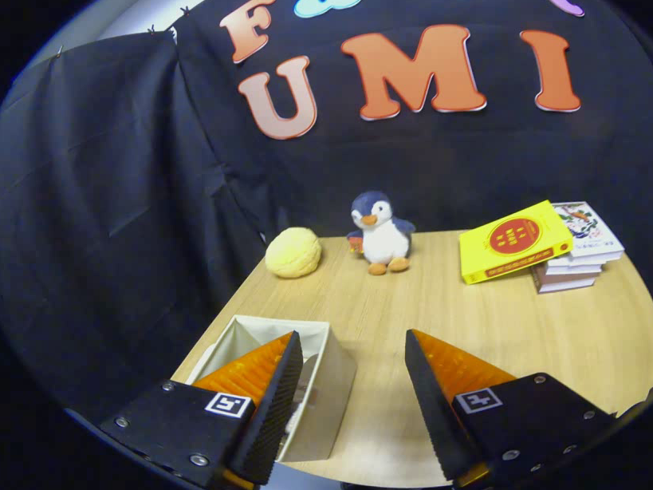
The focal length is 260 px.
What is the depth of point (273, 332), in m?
0.38
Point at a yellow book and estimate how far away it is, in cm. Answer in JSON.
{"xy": [513, 241], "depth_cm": 50.1}
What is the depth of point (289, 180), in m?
0.96
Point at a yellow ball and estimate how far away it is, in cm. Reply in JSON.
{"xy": [293, 253], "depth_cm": 67.3}
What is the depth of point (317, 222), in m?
1.01
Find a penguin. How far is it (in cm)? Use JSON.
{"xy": [380, 233], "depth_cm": 63.2}
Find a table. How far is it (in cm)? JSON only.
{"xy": [549, 330], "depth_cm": 35.0}
